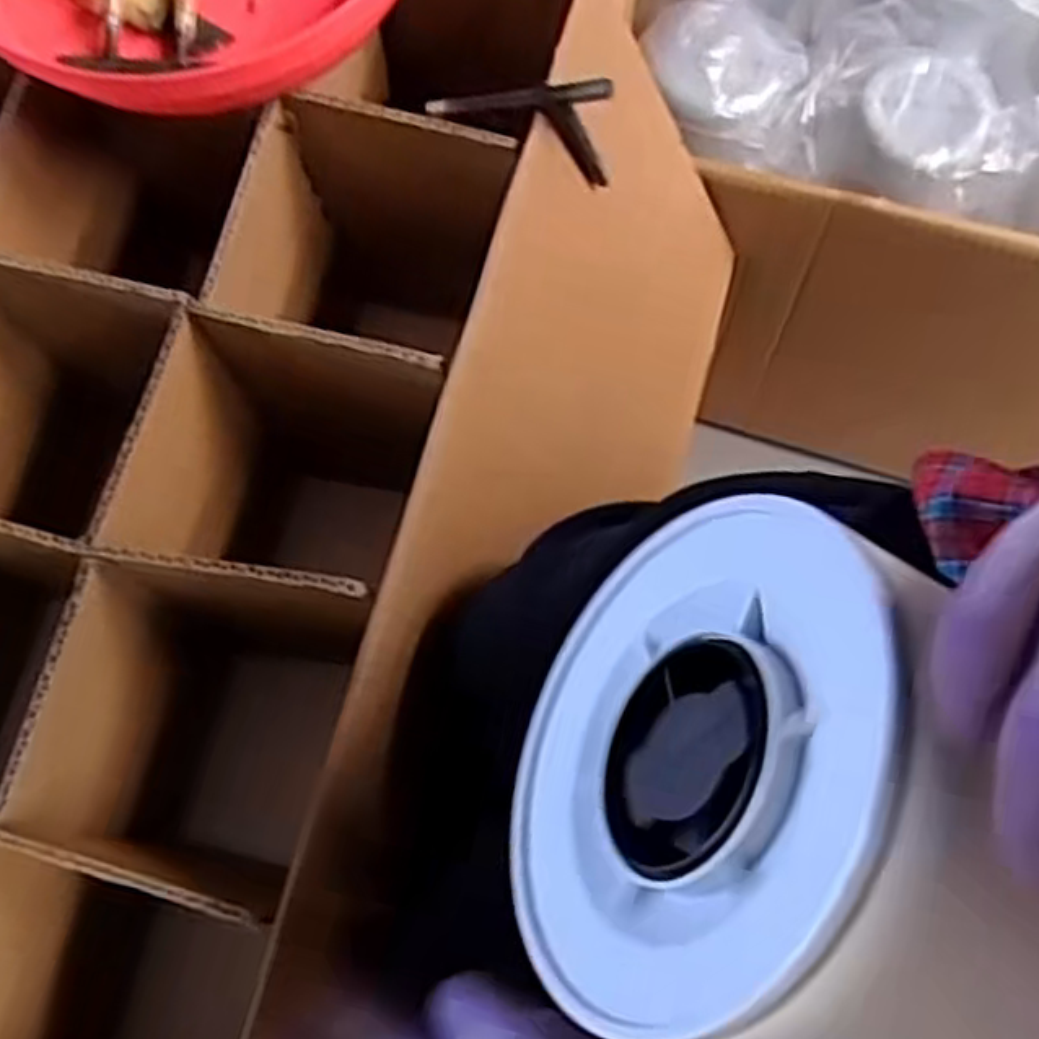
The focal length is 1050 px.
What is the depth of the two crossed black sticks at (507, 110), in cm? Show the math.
Opposite edges: (424, 106), (607, 185)
Actual size ≈ 9.2 cm
Size in pixels = √((607 - 424)² + (185 - 106)²) = 199 px
Depth = focal length × actual size / size in pixels = 1050 × 9.2 / 199 = 48.5 cm
